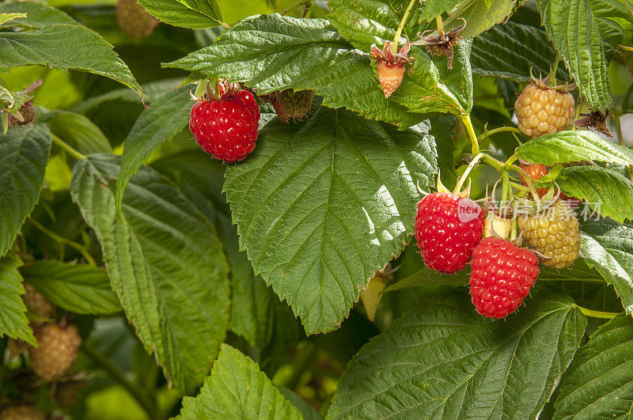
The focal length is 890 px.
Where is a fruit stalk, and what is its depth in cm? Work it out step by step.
Position in the image: (596, 313)
Edge pixels: (576, 307), (619, 314)
Span in pixels = sqrt((619 - 576)^2 + (314 - 307)^2) = 44 px
Actual span ≈ 1.3 cm
Depth = focal length * actual span / span in pixels = 890 * 1.3 / 44 = 26.3 cm
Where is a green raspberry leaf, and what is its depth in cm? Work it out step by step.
Position in the image: (297, 66)
Edge pixels: (168, 63), (422, 115)
Span in pixels = sqrt((422 - 168)^2 + (115 - 63)^2) = 259 px
Actual span ≈ 7.0 cm
Depth = focal length * actual span / span in pixels = 890 * 7.0 / 259 = 24.1 cm
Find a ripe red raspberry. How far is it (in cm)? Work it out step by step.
Position in the image: (448, 230)
Edge pixels: (445, 272), (449, 193)
Span in pixels = sqrt((449 - 445)^2 + (272 - 193)^2) = 79 px
Actual span ≈ 2.1 cm
Depth = focal length * actual span / span in pixels = 890 * 2.1 / 79 = 23.7 cm
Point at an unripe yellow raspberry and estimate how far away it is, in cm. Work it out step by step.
Position in the image: (553, 234)
Edge pixels: (540, 213), (570, 264)
Span in pixels = sqrt((570 - 540)^2 + (264 - 213)^2) = 59 px
Actual span ≈ 1.6 cm
Depth = focal length * actual span / span in pixels = 890 * 1.6 / 59 = 24.1 cm
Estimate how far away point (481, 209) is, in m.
0.242
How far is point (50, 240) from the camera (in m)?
0.349
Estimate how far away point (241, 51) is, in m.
0.236
